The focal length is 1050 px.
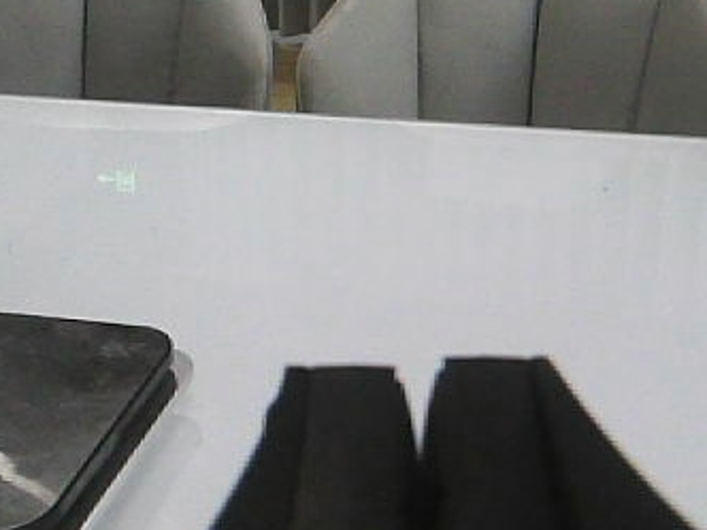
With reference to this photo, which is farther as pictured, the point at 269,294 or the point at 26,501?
the point at 269,294

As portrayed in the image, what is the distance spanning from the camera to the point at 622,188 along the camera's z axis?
74.6 centimetres

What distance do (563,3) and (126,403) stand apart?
0.83 meters

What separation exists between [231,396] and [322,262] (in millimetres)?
153

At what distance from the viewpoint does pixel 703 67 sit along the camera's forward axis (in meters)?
1.00

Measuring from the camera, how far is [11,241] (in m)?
0.67

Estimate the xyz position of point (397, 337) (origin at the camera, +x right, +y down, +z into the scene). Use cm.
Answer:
(2.3, 3.8, 55.6)

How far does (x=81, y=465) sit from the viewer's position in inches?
15.62

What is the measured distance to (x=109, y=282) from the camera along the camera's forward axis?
2.023 ft

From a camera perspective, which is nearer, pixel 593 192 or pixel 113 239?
pixel 113 239

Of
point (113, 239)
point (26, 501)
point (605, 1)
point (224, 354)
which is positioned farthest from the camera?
point (605, 1)

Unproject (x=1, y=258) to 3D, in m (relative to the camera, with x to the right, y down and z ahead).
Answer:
(-0.212, -0.005, 0.647)

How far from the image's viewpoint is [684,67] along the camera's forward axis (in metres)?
1.02

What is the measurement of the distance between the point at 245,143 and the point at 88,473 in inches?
18.79

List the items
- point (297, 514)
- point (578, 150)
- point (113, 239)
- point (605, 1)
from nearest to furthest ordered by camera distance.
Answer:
point (297, 514), point (113, 239), point (578, 150), point (605, 1)

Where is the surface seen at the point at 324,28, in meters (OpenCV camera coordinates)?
(-0.031, -0.252, 1.104)

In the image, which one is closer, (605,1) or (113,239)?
(113,239)

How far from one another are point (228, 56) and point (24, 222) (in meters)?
0.47

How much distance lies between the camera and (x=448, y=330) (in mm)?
562

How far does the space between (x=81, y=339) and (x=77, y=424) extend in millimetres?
65

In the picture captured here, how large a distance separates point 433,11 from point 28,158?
0.51 metres

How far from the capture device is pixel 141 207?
72.1 centimetres

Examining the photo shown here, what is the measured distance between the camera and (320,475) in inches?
3.99
